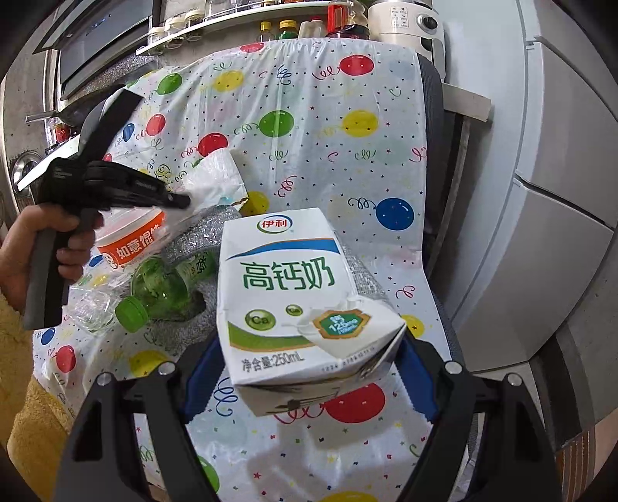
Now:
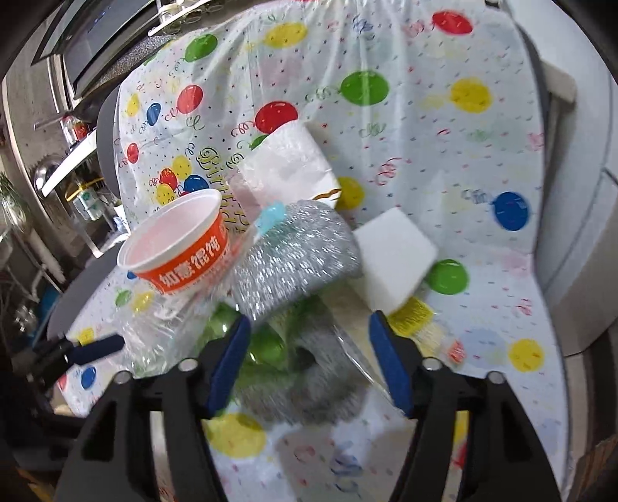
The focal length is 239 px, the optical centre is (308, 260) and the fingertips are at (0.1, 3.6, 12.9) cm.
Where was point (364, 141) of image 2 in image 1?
[271, 164]
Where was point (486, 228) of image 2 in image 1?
[370, 228]
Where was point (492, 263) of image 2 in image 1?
[377, 258]
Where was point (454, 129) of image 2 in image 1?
[342, 151]
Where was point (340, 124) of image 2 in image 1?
[256, 151]
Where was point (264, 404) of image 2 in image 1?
[172, 340]
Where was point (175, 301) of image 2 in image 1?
[125, 276]
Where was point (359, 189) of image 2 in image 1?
[265, 200]
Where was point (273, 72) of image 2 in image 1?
[215, 110]
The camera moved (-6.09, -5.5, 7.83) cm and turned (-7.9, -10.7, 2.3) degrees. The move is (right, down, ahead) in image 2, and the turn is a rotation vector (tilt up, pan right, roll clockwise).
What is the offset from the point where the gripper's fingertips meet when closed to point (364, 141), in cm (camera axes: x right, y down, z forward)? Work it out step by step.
In image 1: (271, 164)
Lens distortion: too large to triangulate
Depth by eye ≈ 22.8 cm
Right of the camera ≈ 5.9 cm
Down from the camera ≈ -12.7 cm
From the fingertips = (right, down, depth) − fingertips = (5.9, -12.7, 22.8) − (0.1, 3.6, 12.9) = (5.8, -16.3, 9.9) cm
Would closing now pinch that exact spot? no
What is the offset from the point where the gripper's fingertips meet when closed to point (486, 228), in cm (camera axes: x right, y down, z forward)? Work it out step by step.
In image 1: (370, 228)
Lens distortion: too large to triangulate
Depth by eye ≈ 21.4 cm
Right of the camera ≈ 20.2 cm
Down from the camera ≈ -3.7 cm
From the fingertips = (right, down, depth) − fingertips = (20.2, -3.7, 21.4) − (0.1, 3.6, 12.9) = (20.1, -7.3, 8.5) cm
Would closing now pinch that exact spot? no
